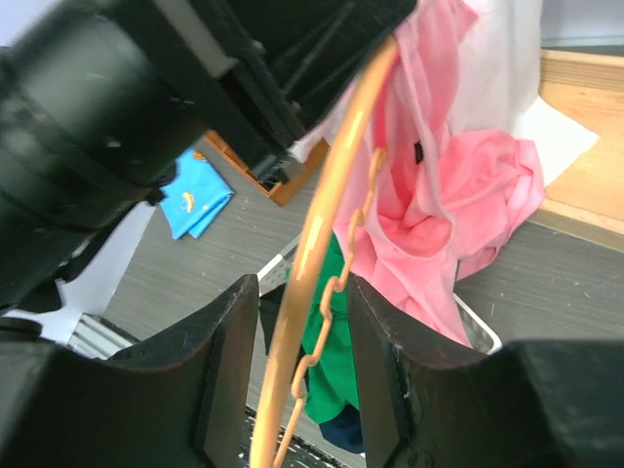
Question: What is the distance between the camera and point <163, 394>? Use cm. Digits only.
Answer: 5.3

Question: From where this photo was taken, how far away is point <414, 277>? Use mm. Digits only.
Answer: 375

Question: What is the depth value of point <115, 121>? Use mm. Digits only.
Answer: 109

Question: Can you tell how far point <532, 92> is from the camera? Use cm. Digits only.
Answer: 54.5

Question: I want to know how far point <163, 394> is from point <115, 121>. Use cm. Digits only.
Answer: 8.6

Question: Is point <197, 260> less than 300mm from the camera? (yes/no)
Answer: no

